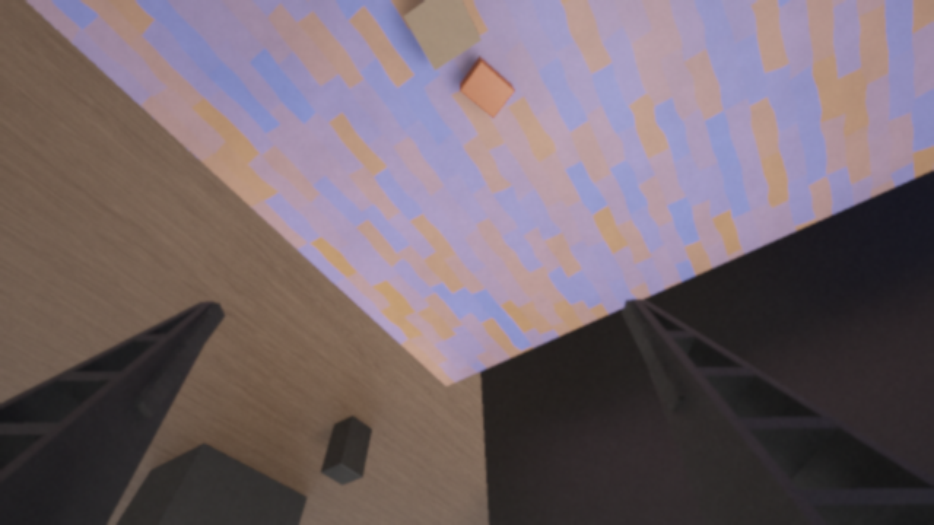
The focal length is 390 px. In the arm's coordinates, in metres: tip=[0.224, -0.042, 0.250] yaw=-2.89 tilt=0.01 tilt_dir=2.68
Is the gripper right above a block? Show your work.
Block: pixel (486, 86)
Where the gripper would land: (449, 75)
Gap right in the image ≈ 0.031 m
Gap up in the image ≈ -0.003 m
Image right, in the arm's axes = (cos(yaw), sin(yaw)) = (cos(-2.89), sin(-2.89)) = (-0.969, -0.249)
Image up, in the arm's axes = (-sin(yaw), cos(yaw)) = (0.249, -0.969)
Move = gap right × image right + gap up × image up = 0.031 × (-0.969, -0.249) + (-0.003) × (0.249, -0.969) = (-0.031, -0.005) m
Target = tip + move = (0.224, -0.042) + (-0.031, -0.005) = (0.193, -0.047) m
Length of the move = √((-0.031)² + (-0.005)²) = 0.031 m
Lined up (within 0.02 m)? 0.031 ≥ 0.02, so no
